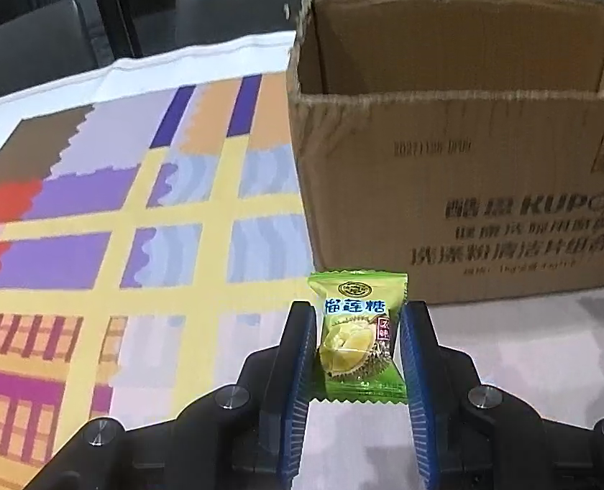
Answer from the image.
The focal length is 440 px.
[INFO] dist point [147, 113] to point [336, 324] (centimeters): 46.5
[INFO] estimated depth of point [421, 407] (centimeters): 7.8
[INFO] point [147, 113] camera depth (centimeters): 49.9
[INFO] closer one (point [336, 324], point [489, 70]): point [336, 324]
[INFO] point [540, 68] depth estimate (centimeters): 27.5
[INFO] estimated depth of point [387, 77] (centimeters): 29.7
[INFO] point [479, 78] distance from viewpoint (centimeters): 28.9
